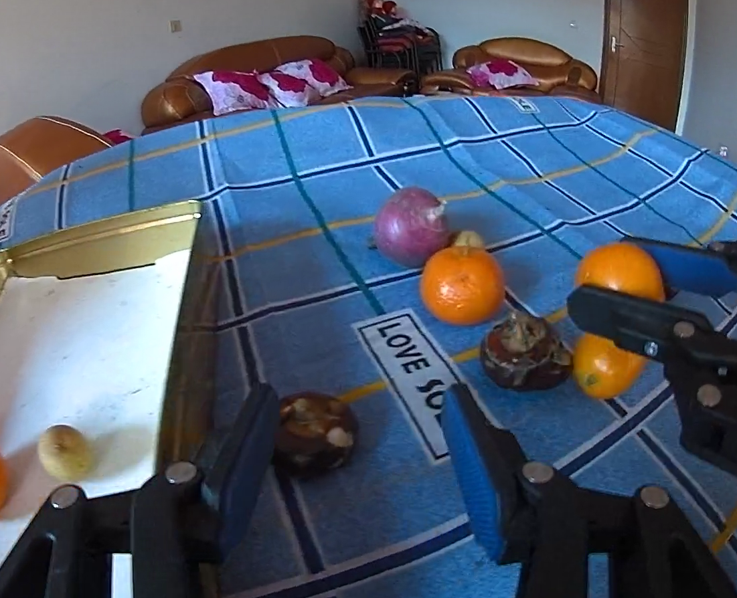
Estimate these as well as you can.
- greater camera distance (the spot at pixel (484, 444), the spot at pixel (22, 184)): The spot at pixel (22, 184)
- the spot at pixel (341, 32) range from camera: 350.1cm
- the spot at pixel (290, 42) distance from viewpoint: 275.8cm
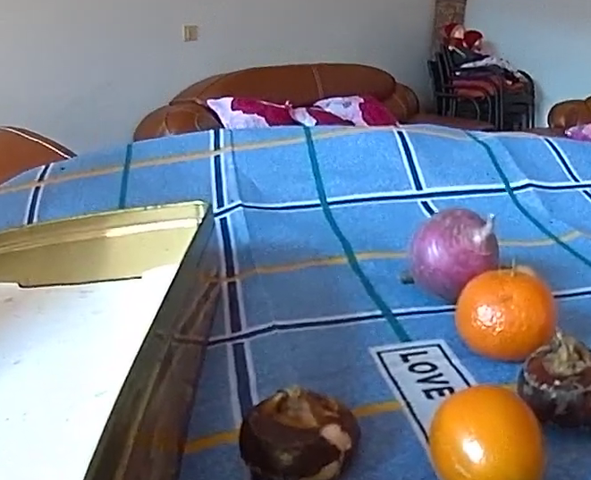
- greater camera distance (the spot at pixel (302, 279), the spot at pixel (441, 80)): The spot at pixel (441, 80)
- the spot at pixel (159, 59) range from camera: 274.6cm
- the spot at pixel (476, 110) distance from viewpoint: 382.4cm
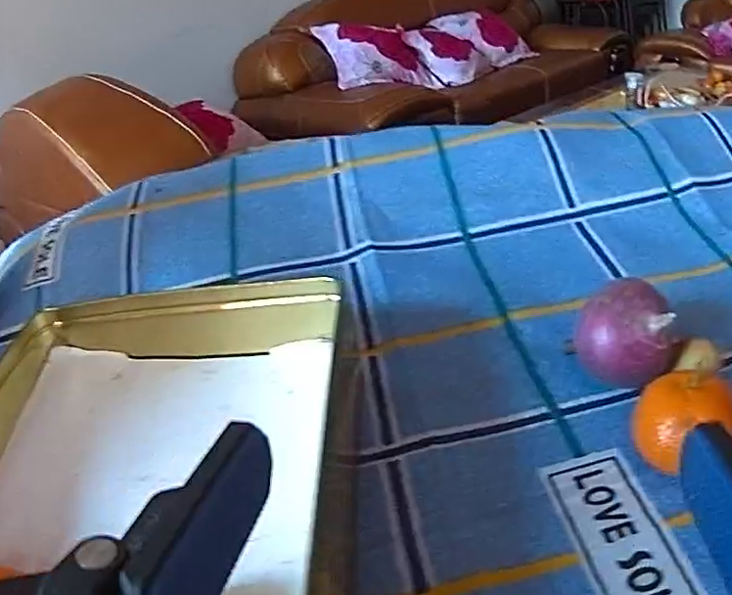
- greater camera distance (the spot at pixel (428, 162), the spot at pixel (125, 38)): The spot at pixel (125, 38)
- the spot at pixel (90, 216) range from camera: 42.2cm
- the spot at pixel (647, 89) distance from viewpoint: 162.7cm
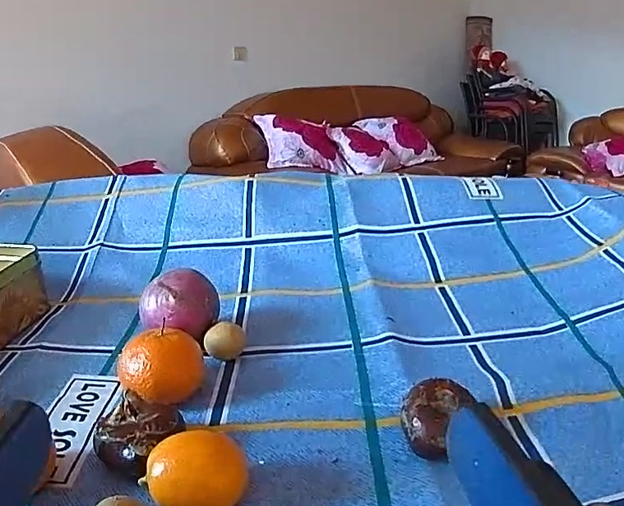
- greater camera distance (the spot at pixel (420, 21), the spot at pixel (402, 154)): The spot at pixel (420, 21)
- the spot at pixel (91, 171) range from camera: 133.1cm
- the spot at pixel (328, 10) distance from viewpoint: 322.3cm
